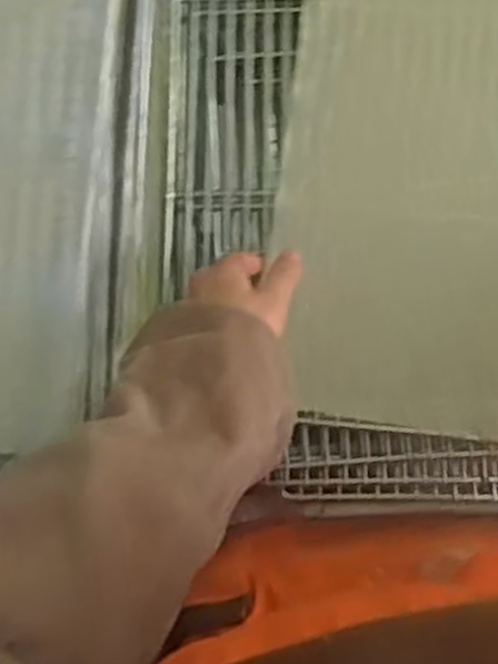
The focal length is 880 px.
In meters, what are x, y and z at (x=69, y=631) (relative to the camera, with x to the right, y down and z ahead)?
(-0.071, 0.118, 0.400)

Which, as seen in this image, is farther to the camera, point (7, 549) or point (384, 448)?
point (384, 448)

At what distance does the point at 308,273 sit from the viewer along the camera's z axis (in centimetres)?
60.7

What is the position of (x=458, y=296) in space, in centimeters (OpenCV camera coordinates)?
(14.4, -2.4, 59.6)

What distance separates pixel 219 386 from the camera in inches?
18.68

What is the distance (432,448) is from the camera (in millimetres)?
617

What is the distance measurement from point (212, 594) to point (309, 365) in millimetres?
151

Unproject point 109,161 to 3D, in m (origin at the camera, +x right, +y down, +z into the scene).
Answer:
(-0.096, -0.120, 0.619)

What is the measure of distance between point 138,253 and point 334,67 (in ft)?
0.62

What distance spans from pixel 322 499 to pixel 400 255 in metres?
0.19

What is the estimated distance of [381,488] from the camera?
65.4 cm

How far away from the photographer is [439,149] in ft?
1.94

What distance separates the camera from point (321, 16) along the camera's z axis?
604mm

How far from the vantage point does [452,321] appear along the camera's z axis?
1.961ft

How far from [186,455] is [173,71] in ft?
1.04

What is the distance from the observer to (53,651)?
39.6 cm

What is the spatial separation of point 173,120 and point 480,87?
225mm

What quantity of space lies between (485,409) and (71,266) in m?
0.28

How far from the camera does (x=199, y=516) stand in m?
0.45
